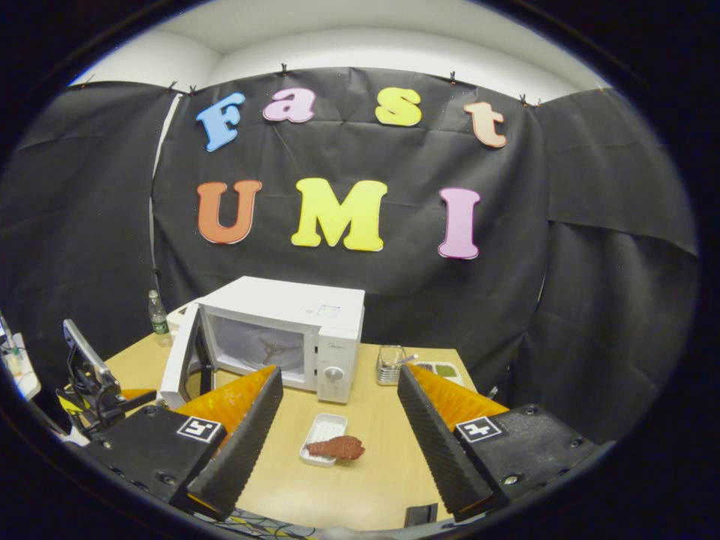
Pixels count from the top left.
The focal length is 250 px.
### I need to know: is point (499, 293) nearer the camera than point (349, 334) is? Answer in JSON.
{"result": false}

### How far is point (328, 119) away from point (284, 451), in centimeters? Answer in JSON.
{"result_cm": 122.9}

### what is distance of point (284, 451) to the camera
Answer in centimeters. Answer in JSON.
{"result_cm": 33.2}

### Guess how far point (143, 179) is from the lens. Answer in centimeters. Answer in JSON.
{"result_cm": 64.9}

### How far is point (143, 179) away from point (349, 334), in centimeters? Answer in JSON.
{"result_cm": 111.5}

